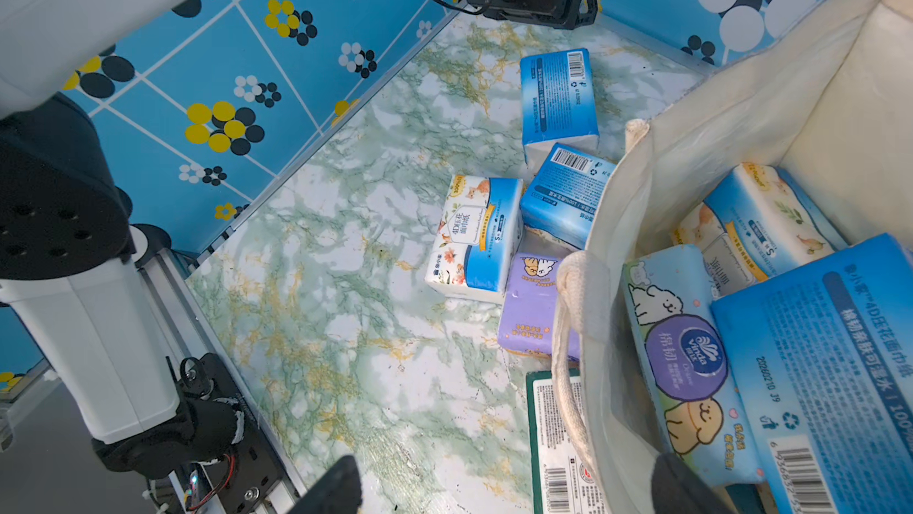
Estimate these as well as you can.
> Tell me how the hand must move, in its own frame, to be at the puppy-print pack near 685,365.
12.1 cm right, 7.6 cm down, 12.8 cm forward
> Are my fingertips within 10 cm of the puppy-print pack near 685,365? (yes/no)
no
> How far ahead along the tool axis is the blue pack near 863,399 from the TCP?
6.9 cm
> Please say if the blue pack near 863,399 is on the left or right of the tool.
right
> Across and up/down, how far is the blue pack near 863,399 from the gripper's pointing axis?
17.2 cm right, 4.3 cm down
